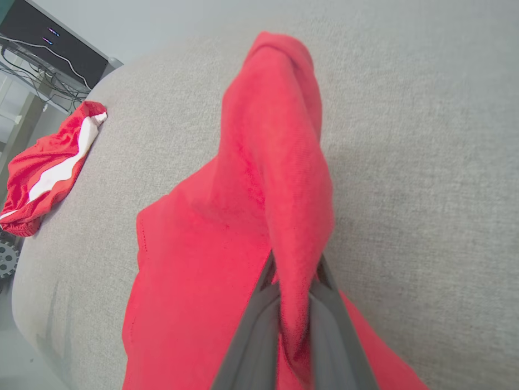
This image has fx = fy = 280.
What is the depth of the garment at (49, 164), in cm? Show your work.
Real span: about 23.4 cm
Edges: (0, 224), (101, 104)
Span in pixels = sqrt((101 - 0)^2 + (224 - 104)^2) = 157 px
Distance = focal length * real span / span in pixels = 280 * 23.4 / 157 = 41.7 cm
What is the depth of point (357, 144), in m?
0.18
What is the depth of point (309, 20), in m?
0.26
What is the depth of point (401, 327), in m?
0.14
